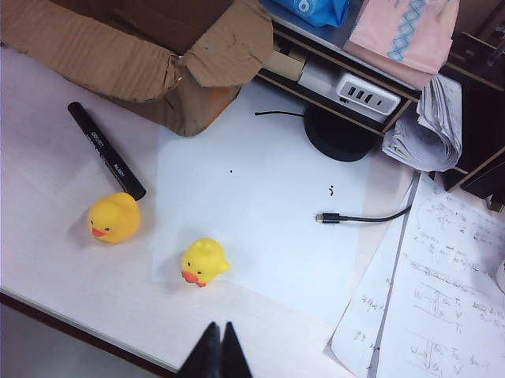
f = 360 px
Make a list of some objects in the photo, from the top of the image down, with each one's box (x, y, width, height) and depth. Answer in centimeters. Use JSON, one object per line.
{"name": "cardboard box", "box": [1, 0, 271, 135], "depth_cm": 30.4}
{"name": "pink bag", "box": [344, 0, 115, 89], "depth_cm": 38.4}
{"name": "cardboard box", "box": [264, 38, 44, 44], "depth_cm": 45.9}
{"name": "white power strip", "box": [298, 56, 102, 67], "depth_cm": 47.1}
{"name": "black marker pen", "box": [68, 102, 78, 99], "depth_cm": 36.7}
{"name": "black round base", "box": [305, 106, 73, 56], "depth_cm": 47.7}
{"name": "handwritten paper sheet", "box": [377, 176, 128, 202], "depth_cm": 39.4}
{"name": "yellow rubber duck", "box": [88, 192, 52, 51], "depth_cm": 31.8}
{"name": "black USB cable", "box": [316, 206, 95, 18], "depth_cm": 41.8}
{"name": "handwritten paper sheet", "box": [331, 217, 73, 161], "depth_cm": 35.3}
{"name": "yellow rubber duck", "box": [181, 238, 49, 49], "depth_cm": 30.9}

